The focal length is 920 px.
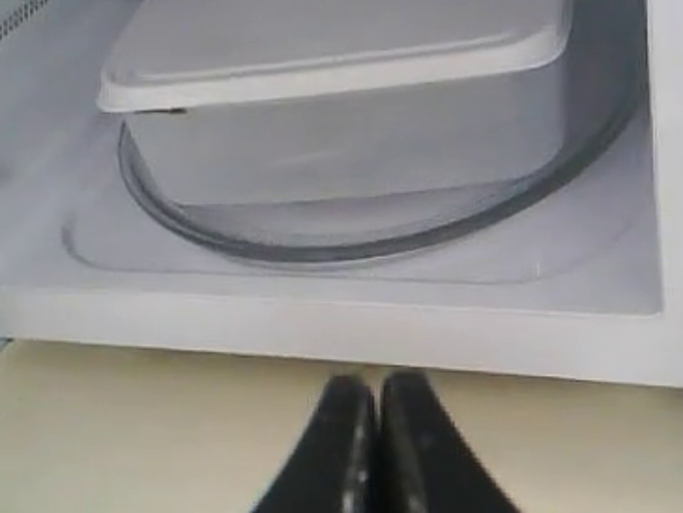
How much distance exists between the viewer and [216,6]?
0.394 m

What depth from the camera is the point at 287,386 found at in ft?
1.300

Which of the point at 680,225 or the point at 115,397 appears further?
the point at 115,397

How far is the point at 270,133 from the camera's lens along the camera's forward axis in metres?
0.356

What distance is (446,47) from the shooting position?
12.60 inches

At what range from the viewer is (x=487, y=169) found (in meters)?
0.366

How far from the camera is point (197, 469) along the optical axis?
1.224ft

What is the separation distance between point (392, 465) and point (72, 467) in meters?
0.323

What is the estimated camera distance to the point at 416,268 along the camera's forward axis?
0.354 meters

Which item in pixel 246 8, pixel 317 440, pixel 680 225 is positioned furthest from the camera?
pixel 246 8

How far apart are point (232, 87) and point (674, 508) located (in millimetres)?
208

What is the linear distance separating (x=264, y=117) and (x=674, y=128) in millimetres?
158

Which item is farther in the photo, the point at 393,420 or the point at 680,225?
the point at 680,225

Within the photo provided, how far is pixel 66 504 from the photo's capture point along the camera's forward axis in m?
0.375

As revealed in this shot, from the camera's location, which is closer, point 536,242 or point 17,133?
point 536,242

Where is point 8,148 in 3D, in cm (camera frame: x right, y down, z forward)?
(-14.8, -4.8, 41.6)

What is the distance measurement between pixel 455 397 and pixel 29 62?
0.255 metres

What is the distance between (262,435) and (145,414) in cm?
5.8

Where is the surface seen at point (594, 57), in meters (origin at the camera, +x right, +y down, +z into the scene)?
(0.111, -0.087, 0.396)

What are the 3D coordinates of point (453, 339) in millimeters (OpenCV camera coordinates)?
(42, 31, 343)

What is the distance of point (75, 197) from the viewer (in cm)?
43.1

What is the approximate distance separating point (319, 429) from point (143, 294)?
28.2 cm

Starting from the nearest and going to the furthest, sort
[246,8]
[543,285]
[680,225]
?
[680,225], [543,285], [246,8]
